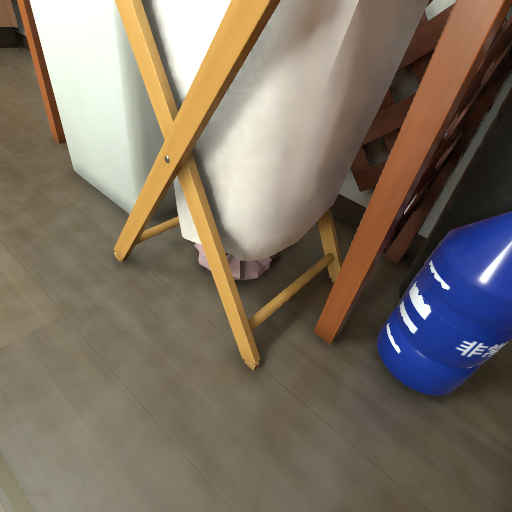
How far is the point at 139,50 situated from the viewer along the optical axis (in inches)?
13.42

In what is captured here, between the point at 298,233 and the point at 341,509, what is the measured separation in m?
0.342

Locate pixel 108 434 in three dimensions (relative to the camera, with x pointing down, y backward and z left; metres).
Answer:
(0.211, -0.389, 0.174)

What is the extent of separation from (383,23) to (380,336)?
41.7cm

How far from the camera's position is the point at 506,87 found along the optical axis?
51.9 cm

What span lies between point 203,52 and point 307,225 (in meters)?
0.258

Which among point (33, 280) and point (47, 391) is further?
point (33, 280)

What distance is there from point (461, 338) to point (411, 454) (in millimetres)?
164

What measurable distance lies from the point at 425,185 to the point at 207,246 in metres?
0.362

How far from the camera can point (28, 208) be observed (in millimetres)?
678

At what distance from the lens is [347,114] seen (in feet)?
1.182

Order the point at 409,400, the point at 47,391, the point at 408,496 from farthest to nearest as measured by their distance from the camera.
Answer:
the point at 409,400
the point at 47,391
the point at 408,496

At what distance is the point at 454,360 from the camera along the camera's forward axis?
1.385ft

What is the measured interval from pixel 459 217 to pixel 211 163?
37.2 cm

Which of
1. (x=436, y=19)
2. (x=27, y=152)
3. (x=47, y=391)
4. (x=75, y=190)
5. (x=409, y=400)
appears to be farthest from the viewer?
(x=27, y=152)

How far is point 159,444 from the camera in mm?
389

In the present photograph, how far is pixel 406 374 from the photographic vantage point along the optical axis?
475 mm

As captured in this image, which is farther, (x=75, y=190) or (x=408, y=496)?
(x=75, y=190)

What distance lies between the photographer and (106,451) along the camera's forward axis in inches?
14.78

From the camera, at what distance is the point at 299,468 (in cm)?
39.1

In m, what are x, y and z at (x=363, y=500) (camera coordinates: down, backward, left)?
(0.279, -0.376, -0.123)

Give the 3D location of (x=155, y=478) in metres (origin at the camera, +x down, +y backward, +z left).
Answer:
(0.245, -0.363, 0.111)

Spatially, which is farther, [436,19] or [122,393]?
[436,19]
